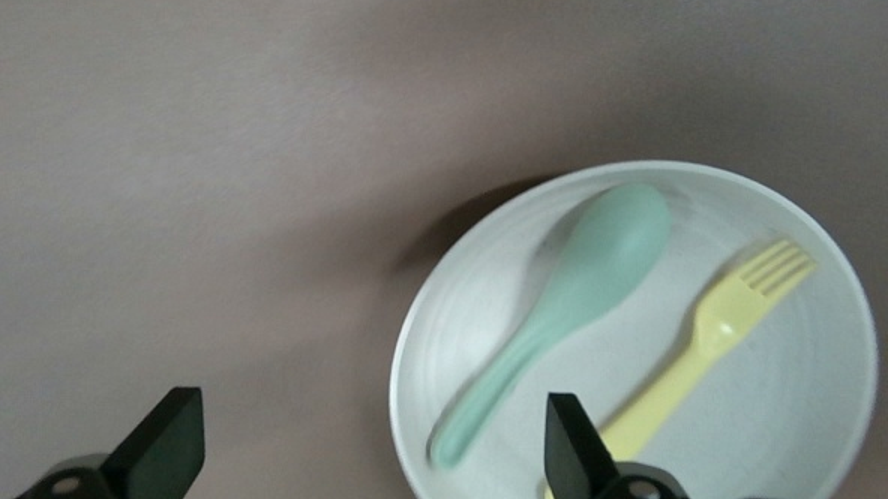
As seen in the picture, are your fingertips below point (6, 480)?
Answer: No
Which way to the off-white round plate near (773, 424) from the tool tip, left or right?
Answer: Right
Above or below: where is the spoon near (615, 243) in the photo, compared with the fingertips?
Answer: Above
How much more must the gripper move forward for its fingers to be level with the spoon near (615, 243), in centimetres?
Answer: About 7.3 cm
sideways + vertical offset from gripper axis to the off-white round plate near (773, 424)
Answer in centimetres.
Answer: 17.5 cm to the right, then 4.6 cm down
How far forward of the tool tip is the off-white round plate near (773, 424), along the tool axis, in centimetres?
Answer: About 9.5 cm
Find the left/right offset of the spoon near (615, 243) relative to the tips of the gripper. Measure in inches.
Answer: 3.6 in to the right
